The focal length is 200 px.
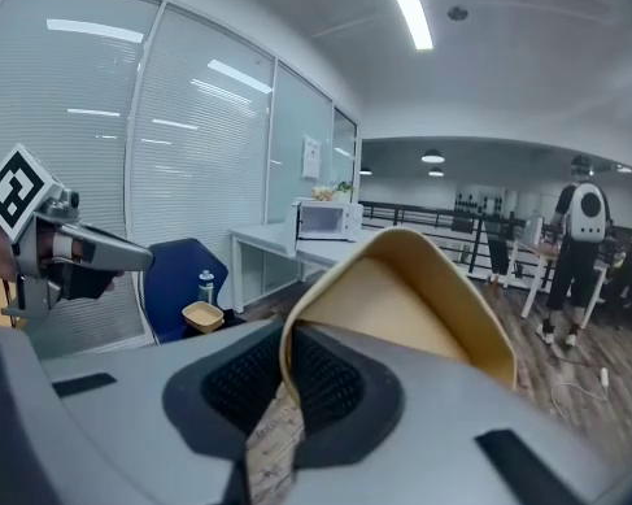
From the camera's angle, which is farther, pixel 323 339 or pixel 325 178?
pixel 325 178

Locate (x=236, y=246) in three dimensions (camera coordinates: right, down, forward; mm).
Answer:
(-624, -41, 1469)

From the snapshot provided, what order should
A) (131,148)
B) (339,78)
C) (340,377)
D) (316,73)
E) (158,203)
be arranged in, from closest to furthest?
(340,377)
(131,148)
(158,203)
(316,73)
(339,78)

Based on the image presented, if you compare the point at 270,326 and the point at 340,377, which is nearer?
the point at 340,377

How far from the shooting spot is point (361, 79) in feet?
8.939

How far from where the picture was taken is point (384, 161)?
4.309m

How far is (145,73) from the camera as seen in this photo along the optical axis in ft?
1.922

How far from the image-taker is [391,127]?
2.796m

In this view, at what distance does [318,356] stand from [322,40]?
3276mm

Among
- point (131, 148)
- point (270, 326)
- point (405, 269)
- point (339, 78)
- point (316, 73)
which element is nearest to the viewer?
point (270, 326)

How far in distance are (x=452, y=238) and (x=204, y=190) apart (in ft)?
12.288

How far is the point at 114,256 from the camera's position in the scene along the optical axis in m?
0.136

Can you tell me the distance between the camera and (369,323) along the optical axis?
0.147 m

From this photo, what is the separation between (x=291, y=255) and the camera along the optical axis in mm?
916

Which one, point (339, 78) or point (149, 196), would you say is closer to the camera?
point (149, 196)

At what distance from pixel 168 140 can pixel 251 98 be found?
0.804 meters

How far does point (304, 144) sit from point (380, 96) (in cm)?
215.1

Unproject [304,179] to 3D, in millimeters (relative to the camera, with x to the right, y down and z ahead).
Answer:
(-121, -805, 2064)

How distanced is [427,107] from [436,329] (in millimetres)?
3625

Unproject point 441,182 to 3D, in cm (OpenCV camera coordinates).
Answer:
(278.9, -143.0, 376.9)

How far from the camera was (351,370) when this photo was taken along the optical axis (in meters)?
0.070

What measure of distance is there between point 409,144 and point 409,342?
4.955 meters

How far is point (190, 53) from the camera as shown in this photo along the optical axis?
73.0 cm
